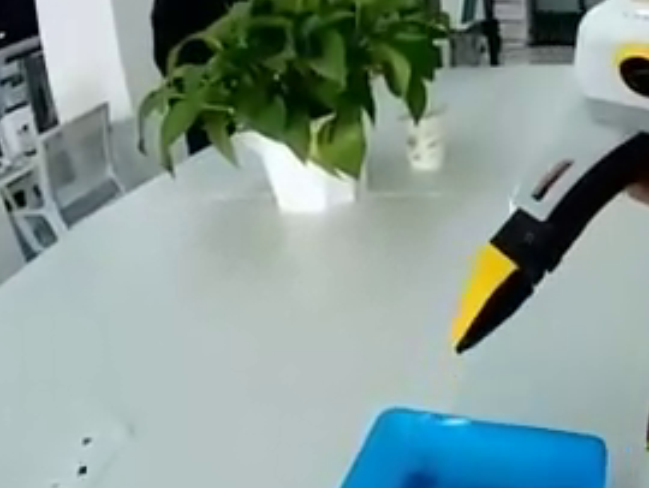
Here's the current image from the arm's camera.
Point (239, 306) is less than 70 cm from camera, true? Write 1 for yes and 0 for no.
1
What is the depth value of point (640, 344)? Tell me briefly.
The depth is 31.8 cm.
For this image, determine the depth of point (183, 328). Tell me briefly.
50.6 cm, roughly.
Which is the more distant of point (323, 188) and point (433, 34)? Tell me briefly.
Point (323, 188), by depth.
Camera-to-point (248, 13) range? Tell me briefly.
It's 62.8 cm away.
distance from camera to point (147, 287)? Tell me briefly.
Depth: 61.9 cm.
